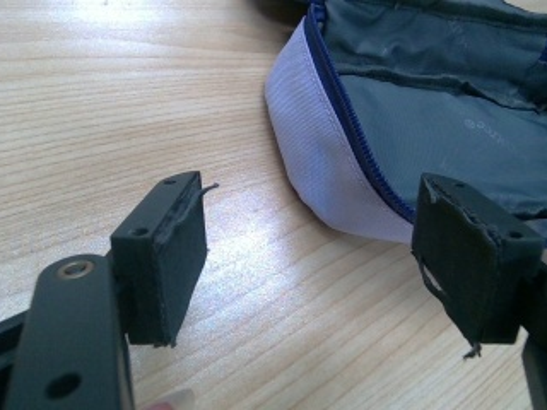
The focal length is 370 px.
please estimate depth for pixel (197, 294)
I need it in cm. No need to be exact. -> Maybe 13 centimetres.
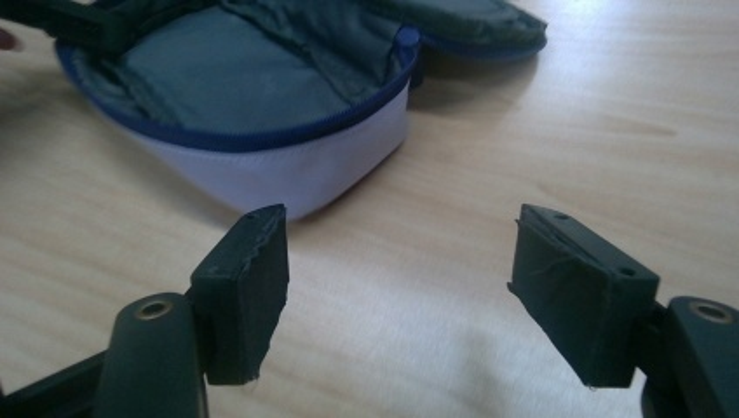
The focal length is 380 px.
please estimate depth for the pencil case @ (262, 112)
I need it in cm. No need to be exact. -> Maybe 20 centimetres.
